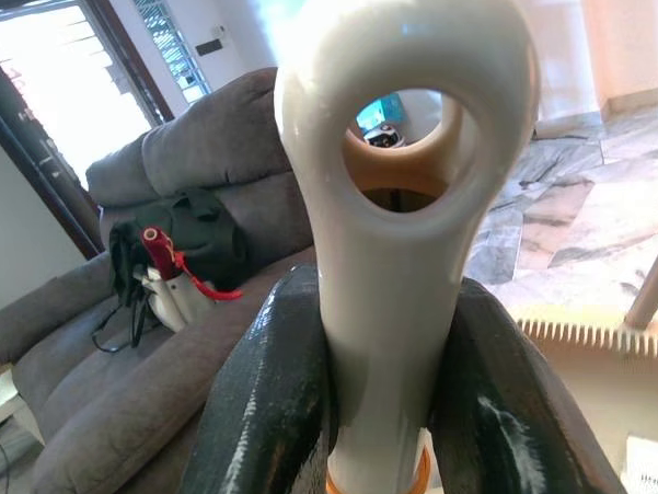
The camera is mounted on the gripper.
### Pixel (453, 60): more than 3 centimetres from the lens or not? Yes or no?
yes

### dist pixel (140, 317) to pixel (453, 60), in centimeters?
111.7 centimetres

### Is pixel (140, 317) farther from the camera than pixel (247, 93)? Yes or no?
yes

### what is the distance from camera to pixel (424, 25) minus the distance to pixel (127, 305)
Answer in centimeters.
-103.5 centimetres

